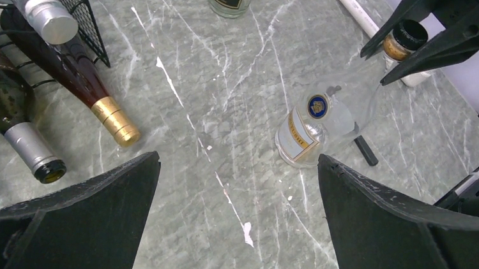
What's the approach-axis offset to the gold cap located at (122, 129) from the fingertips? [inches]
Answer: 5.1 in
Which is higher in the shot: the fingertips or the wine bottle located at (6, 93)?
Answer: the wine bottle located at (6, 93)
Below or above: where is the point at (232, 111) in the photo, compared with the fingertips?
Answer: above
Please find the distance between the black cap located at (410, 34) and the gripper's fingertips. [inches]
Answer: 7.6 in
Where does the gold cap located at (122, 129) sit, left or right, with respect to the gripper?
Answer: left
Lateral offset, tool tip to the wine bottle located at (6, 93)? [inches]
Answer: left 10.4 in
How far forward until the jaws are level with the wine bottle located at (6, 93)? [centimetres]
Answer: 13.6 cm
